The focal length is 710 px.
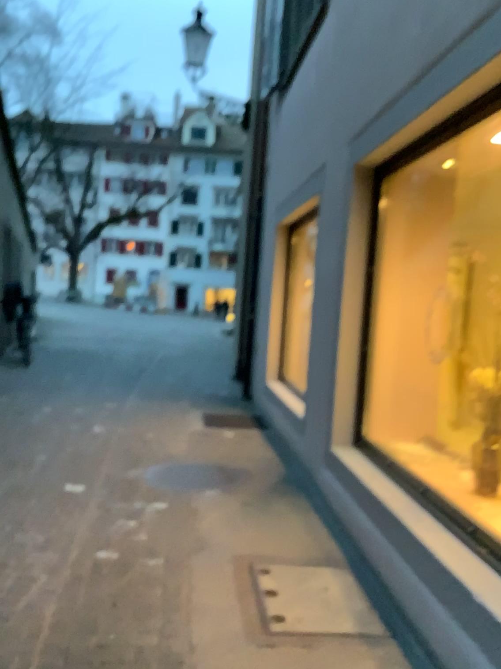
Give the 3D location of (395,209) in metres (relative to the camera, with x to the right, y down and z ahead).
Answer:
(0.87, -0.75, 4.29)

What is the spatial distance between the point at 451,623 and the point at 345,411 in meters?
2.09

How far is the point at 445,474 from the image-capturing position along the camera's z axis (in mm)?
3195

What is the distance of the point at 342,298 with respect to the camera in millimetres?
4324

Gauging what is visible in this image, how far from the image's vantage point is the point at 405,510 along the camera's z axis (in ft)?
9.96

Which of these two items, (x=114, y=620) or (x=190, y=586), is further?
(x=190, y=586)

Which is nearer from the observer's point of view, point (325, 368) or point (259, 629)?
point (259, 629)

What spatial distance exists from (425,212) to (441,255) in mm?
272

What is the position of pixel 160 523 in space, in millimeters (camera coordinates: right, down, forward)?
(-491, 1032, 3851)

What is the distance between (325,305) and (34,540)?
223cm

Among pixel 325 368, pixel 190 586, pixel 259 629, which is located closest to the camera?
pixel 259 629

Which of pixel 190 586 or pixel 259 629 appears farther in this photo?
pixel 190 586

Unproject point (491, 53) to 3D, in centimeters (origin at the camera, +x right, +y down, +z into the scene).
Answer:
(77, -90, 230)

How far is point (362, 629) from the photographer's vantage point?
109 inches

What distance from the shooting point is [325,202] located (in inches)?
183

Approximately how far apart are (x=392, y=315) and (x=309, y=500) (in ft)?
4.09

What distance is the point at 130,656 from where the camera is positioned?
2455 millimetres

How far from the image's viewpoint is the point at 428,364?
425 cm

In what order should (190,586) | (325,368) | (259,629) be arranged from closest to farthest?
(259,629) → (190,586) → (325,368)

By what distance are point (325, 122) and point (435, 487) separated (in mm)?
2755

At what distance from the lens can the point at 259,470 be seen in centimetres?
479

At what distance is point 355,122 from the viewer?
4.03 meters

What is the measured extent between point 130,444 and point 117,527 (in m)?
1.24
